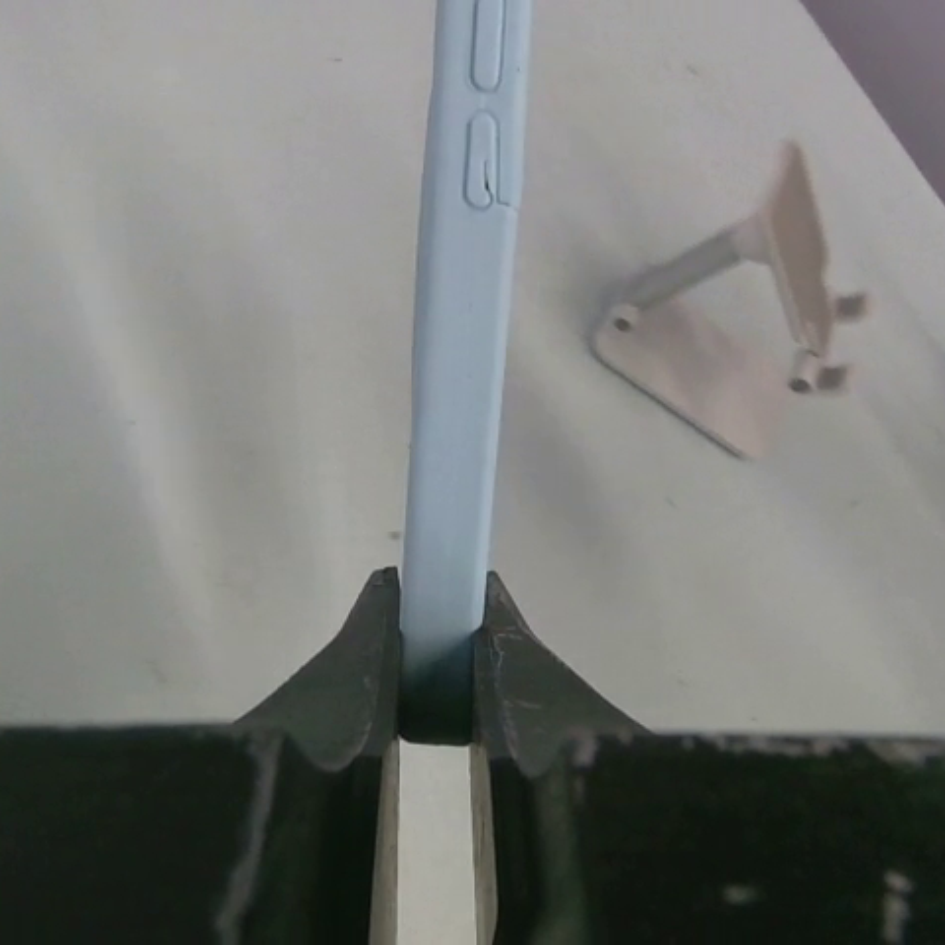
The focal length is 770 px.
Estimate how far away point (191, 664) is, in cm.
27.5
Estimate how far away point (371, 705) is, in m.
0.08
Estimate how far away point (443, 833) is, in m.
0.28
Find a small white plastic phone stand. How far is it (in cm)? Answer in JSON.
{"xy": [707, 378], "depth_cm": 42.0}
